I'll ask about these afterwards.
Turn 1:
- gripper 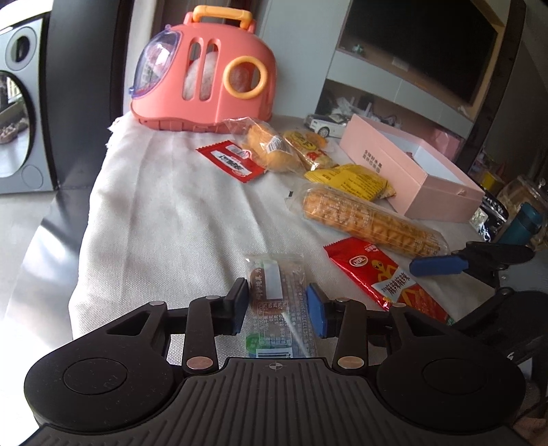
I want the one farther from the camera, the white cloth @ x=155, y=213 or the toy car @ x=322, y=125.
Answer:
toy car
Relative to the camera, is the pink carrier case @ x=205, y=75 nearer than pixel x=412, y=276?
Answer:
no
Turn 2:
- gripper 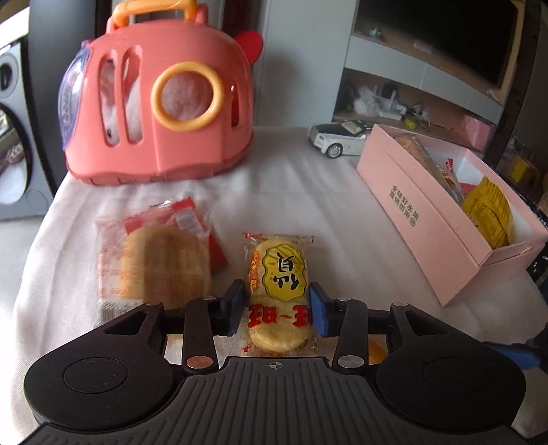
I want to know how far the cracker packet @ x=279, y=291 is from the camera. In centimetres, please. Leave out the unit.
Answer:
12.8
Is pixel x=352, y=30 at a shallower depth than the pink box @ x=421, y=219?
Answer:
no
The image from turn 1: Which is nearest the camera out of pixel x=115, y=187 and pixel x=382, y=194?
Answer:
pixel x=115, y=187
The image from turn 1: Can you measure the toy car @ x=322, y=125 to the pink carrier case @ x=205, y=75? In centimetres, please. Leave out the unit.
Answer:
23.6
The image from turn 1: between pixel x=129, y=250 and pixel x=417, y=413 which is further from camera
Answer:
pixel x=129, y=250
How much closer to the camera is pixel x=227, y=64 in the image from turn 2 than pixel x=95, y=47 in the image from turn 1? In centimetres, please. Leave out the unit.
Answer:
39.3
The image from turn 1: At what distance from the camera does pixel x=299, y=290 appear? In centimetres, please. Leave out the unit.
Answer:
14.7
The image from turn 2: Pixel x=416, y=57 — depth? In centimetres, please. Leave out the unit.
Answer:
113.7
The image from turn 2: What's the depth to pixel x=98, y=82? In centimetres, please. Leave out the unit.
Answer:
14.6
